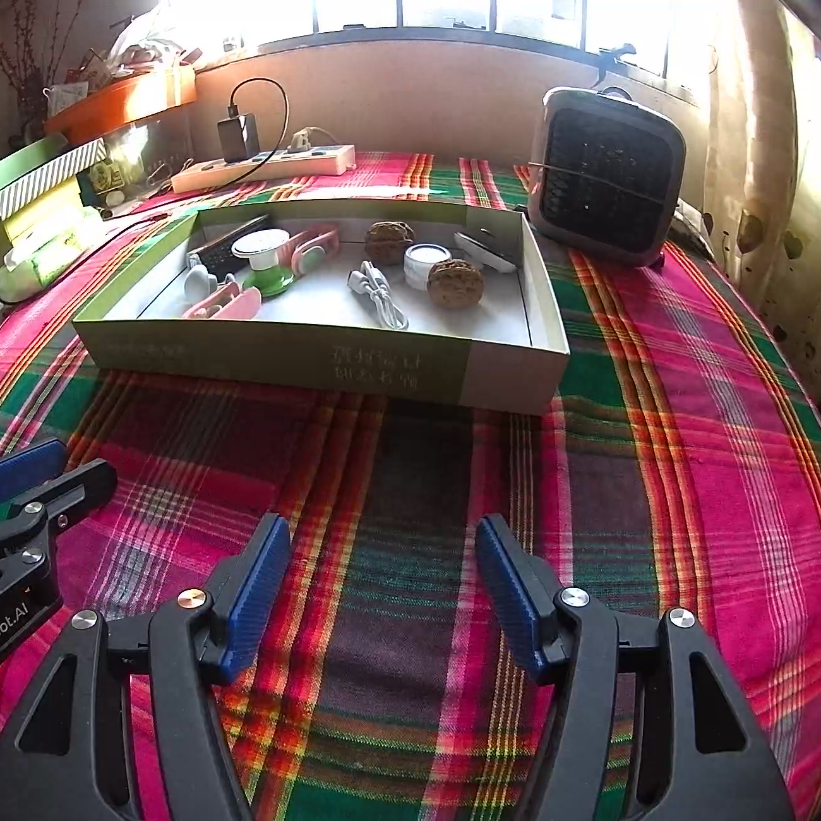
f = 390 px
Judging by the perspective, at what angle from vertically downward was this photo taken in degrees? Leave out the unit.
40
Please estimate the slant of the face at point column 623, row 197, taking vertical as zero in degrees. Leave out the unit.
3
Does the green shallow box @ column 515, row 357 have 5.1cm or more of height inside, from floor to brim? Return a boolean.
false
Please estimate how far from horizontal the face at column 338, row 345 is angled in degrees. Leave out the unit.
89
